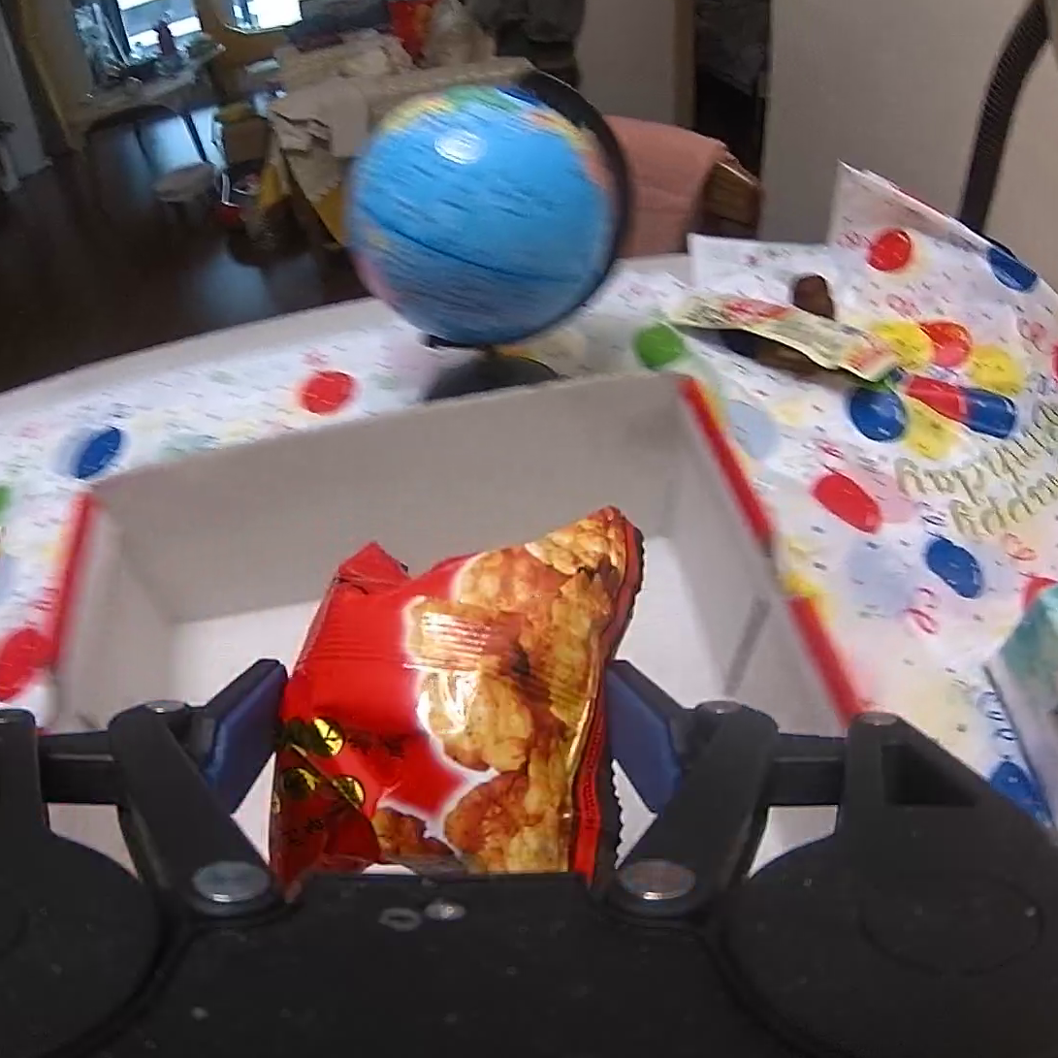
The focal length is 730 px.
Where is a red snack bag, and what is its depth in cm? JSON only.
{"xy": [463, 706], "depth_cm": 11.6}
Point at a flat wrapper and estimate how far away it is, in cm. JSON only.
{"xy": [783, 323], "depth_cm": 45.1}
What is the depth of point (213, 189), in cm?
272.7
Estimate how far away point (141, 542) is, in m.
0.330
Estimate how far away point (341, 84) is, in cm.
169.8
